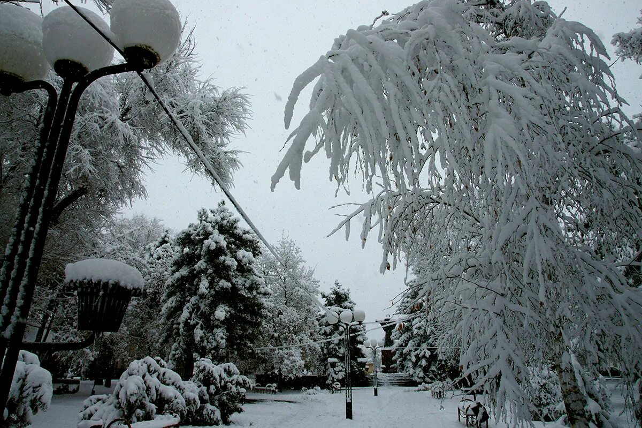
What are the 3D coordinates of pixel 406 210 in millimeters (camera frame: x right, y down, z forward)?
(1073, -47, 4191)

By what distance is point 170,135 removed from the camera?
8586 mm

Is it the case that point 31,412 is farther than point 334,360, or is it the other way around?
point 334,360

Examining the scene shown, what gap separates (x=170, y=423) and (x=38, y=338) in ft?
33.9

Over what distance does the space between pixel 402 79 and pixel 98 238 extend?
10.8 m

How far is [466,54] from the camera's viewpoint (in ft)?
5.85

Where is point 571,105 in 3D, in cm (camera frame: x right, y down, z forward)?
(229, -99, 304)

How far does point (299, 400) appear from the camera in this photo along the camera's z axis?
1800 centimetres

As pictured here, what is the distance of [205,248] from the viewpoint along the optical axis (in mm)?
17000

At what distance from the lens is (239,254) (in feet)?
58.0

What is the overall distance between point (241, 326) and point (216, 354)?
174 centimetres

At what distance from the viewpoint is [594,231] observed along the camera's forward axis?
3.46m

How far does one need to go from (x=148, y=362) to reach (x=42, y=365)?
1454 cm

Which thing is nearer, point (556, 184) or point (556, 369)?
point (556, 184)

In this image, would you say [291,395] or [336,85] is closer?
[336,85]

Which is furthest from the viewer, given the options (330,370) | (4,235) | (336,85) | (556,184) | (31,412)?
(330,370)

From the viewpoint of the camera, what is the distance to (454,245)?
14.5 ft

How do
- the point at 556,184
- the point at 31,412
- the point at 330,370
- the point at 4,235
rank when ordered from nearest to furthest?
the point at 556,184 < the point at 31,412 < the point at 4,235 < the point at 330,370

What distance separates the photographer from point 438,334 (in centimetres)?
496

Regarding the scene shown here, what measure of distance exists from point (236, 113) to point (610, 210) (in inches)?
327

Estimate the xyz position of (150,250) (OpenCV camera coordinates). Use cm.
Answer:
(-1201, 256, 2342)

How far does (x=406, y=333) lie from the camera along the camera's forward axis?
28.4 meters

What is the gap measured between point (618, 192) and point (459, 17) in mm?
2647
